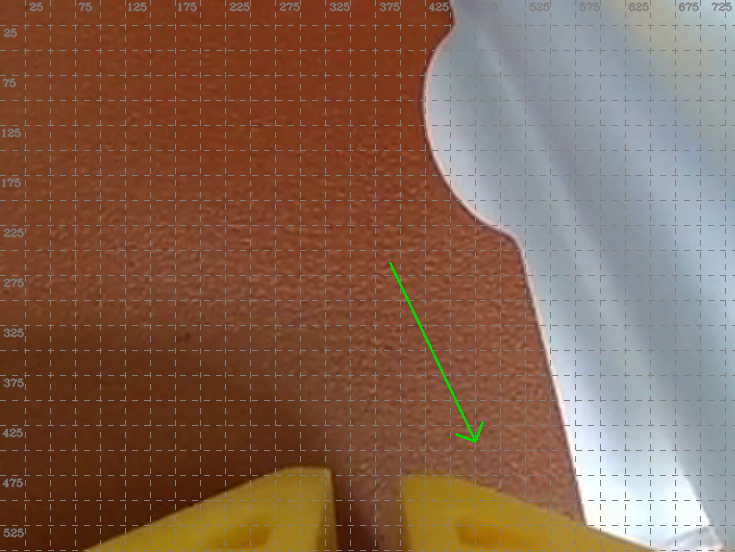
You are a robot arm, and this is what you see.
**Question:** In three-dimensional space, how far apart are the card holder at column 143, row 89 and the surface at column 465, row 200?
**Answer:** 3.4 cm.

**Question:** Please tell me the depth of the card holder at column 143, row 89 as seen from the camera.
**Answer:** 9.9 cm.

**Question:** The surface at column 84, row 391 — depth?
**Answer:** 9.2 cm.

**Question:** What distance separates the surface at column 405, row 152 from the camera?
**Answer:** 10.9 cm.

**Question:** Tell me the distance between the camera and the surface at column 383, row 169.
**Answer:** 10.8 cm.

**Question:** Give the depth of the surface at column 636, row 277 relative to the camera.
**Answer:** 11.4 cm.

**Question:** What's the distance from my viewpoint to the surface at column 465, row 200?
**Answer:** 11.2 cm.

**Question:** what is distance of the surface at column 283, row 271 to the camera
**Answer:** 10.2 cm.

